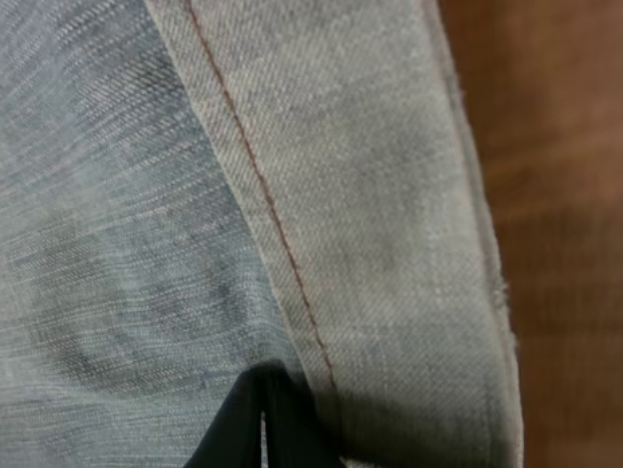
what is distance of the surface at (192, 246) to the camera 3.4 inches
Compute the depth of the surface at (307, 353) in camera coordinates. 3.3 inches
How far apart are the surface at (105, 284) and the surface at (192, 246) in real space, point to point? 1.1 inches
